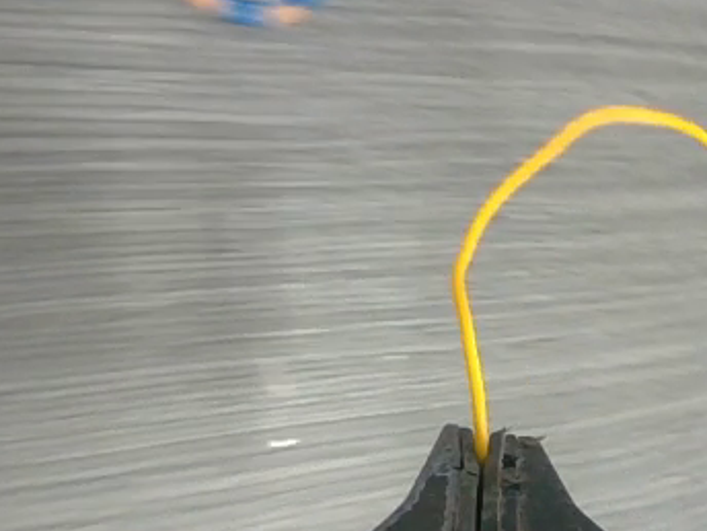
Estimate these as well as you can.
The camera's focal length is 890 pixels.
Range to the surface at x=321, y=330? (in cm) Estimated at 23.9cm.
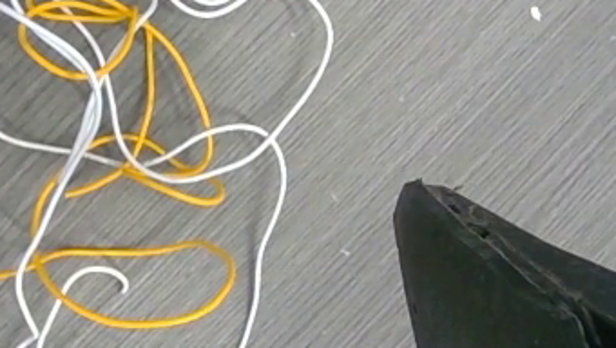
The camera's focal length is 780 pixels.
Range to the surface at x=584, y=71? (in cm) Estimated at 31.7cm.
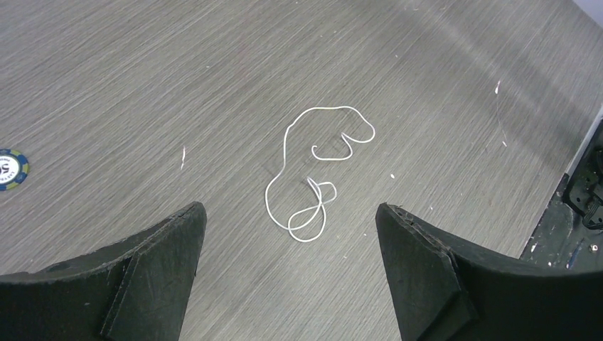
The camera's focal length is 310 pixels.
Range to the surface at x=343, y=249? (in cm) Estimated at 33.6cm.
